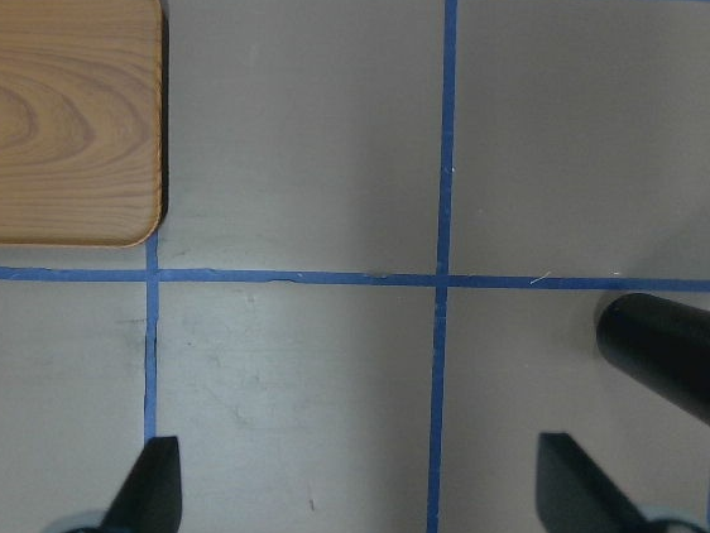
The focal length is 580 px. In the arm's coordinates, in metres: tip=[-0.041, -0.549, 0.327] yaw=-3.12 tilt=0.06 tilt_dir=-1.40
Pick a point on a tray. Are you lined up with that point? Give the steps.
Tray: at (32, 68)
Going straight down, the gripper lands at: (328, 289)
Offset right in the image ≈ -0.239 m
Offset up in the image ≈ 0.184 m
Image right, in the arm's axes = (cos(yaw), sin(yaw)) = (cos(-3.12), sin(-3.12)) = (-1.000, -0.022)
Image up, in the arm's axes = (-sin(yaw), cos(yaw)) = (0.022, -1.000)
Move = offset right · image right + offset up · image up = -0.239 · (-1.000, -0.022) + 0.184 · (0.022, -1.000) = (0.243, -0.179) m
Goal = tip + move = (-0.041, -0.549) + (0.243, -0.179) = (0.202, -0.728) m
Distance to move = √(0.243² + (-0.179)²) = 0.302 m
Lined up (within 0.02 m)? 0.302 ≥ 0.02, so no
